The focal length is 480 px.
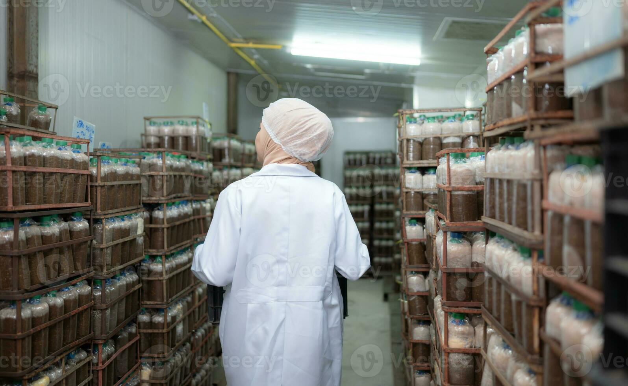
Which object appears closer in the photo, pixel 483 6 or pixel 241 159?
pixel 483 6

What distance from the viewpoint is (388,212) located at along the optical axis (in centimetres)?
1186

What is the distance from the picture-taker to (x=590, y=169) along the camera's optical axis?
5.51 ft

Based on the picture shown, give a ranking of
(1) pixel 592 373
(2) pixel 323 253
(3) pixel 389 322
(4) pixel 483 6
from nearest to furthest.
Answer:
(1) pixel 592 373, (2) pixel 323 253, (4) pixel 483 6, (3) pixel 389 322

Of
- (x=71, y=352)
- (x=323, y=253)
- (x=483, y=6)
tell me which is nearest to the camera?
(x=323, y=253)

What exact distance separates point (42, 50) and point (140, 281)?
234 centimetres

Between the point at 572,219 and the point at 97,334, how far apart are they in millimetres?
3581

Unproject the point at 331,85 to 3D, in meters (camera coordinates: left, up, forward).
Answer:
(-0.44, 2.71, 12.12)

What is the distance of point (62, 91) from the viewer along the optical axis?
4.79 m

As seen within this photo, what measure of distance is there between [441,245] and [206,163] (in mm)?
3997

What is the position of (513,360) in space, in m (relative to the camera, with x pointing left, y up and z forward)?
(-0.96, -0.80, 2.31)

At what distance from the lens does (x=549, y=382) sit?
1.90 meters

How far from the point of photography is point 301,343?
8.71 ft

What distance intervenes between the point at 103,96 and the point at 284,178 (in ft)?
12.5

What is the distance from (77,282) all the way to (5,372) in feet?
2.79

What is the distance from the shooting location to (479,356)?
11.2ft

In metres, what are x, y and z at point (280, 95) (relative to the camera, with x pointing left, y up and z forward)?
(0.95, 2.74, 13.47)

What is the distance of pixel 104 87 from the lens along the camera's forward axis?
566 cm

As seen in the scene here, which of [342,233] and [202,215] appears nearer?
[342,233]

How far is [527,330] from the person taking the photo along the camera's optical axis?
6.79ft

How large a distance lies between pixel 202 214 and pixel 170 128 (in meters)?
1.18

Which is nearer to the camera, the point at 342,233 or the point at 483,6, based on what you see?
the point at 342,233

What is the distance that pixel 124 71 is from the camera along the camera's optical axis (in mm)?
6148
